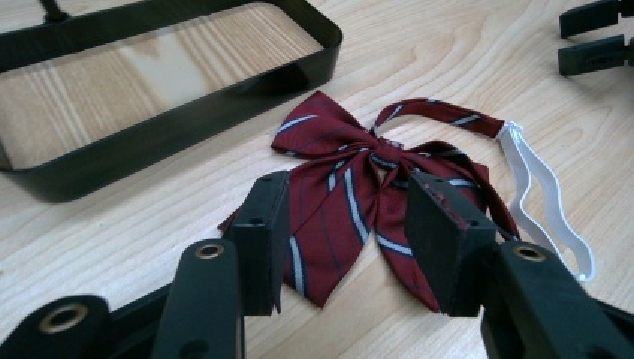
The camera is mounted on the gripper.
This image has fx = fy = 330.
does the camera sit more than 0.1 m from pixel (30, 201)
(Y/N)
Y.
How much more depth does pixel (434, 20) have than pixel (543, 171)? Answer in m.
0.099 m.
the camera and pixel (477, 177) less than 0.084 m apart? (Y/N)
N.
Which has the lower depth value, pixel (248, 87) or pixel (491, 338)?
Pixel (491, 338).
Quick one: depth of pixel (338, 21)? Answer in m.
0.273 m.
